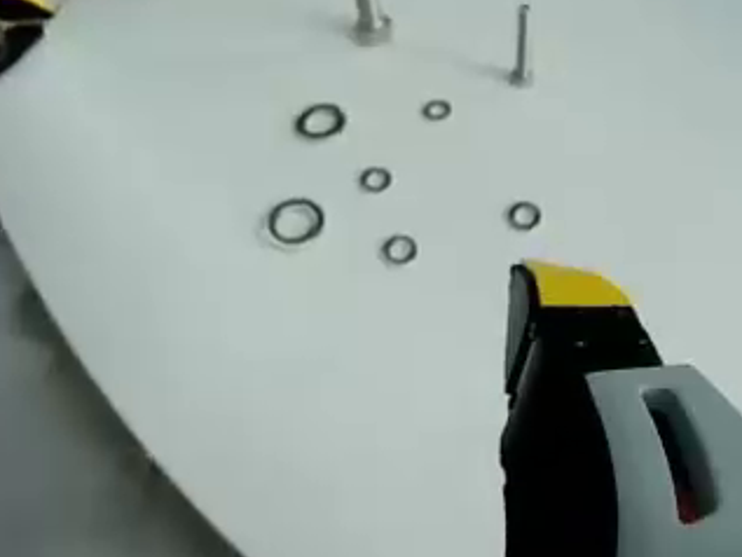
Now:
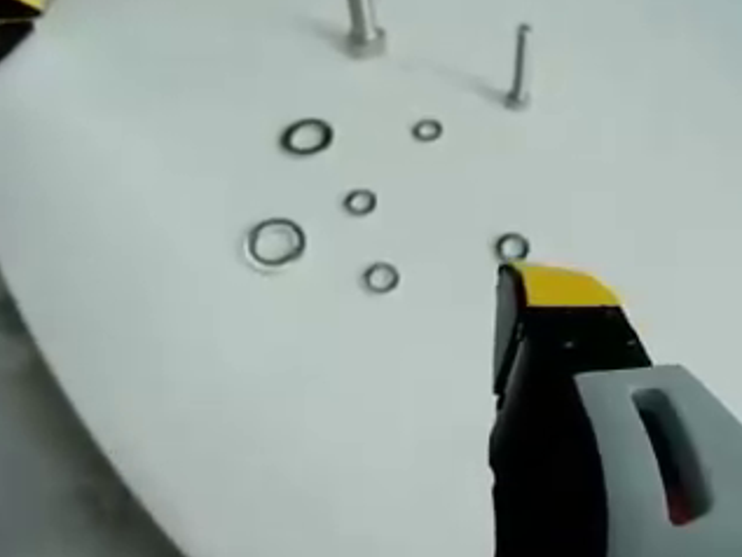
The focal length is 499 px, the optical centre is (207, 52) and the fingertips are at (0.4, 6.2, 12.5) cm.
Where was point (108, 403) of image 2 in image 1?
[132, 391]
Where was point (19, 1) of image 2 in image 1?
[31, 3]
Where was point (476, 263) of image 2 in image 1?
[489, 234]
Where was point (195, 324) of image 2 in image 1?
[218, 304]
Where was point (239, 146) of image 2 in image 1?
[251, 134]
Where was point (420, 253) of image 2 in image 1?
[435, 228]
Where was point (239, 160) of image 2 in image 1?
[252, 147]
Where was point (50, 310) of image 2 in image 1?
[72, 301]
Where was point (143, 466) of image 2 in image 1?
[176, 450]
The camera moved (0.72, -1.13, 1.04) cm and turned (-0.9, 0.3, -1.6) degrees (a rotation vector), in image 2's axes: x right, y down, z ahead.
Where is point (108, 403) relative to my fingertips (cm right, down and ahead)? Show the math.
Same point in image 1: (132, 391)
Lens distortion: too large to triangulate
Depth ≈ 19.8 cm
Right of the camera ≈ -4.9 cm
Down from the camera ≈ 17.3 cm
Offset = (right, down, depth) - fingertips = (-4.9, 17.3, 19.8) - (0.4, 6.2, 12.5) = (-5.3, 11.1, 7.3) cm
Between the fingers? no
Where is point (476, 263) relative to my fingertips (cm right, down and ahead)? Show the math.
Same point in image 1: (489, 234)
Lens distortion: too large to triangulate
Depth ≈ 20.4 cm
Right of the camera ≈ 13.3 cm
Down from the camera ≈ 10.4 cm
Offset = (right, down, depth) - fingertips = (13.3, 10.4, 20.4) - (0.4, 6.2, 12.5) = (12.9, 4.2, 7.9) cm
Between the fingers? no
